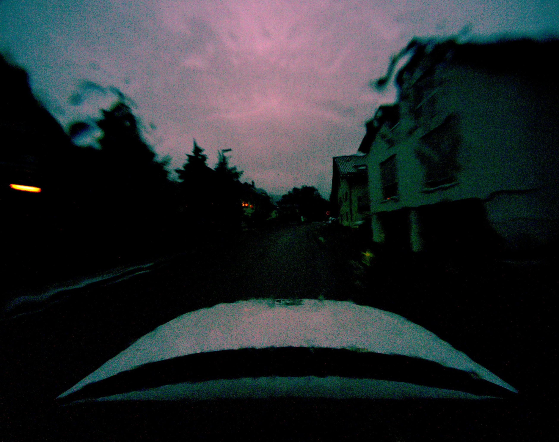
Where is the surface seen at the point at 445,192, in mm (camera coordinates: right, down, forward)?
(5965, -987, 7698)

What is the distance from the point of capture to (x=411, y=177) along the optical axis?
9.57m

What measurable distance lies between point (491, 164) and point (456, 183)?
3.93 ft

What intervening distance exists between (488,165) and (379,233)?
7381 millimetres

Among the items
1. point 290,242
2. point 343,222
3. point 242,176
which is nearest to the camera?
point 290,242

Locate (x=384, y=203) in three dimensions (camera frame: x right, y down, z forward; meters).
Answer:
(5.84, -0.90, 12.09)

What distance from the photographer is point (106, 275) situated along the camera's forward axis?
580 cm

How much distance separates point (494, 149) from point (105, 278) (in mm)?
11299

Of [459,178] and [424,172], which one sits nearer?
[459,178]

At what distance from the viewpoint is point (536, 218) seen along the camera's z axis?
5182mm

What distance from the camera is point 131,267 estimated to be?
6.67m

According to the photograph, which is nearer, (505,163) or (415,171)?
(505,163)

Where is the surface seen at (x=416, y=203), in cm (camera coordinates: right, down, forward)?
(591, -70, 928)

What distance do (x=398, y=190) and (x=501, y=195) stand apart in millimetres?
4857

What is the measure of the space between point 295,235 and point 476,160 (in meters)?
16.0

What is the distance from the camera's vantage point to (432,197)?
27.3 ft

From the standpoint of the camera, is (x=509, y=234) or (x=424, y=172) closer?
(x=509, y=234)

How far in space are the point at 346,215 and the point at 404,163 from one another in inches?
687

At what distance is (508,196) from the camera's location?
18.6 feet

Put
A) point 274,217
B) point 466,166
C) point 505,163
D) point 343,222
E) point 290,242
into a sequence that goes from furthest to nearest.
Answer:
point 274,217 → point 343,222 → point 290,242 → point 466,166 → point 505,163

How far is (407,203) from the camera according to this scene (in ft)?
32.5

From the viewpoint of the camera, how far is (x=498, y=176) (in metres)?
5.82

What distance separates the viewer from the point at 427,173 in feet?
28.6
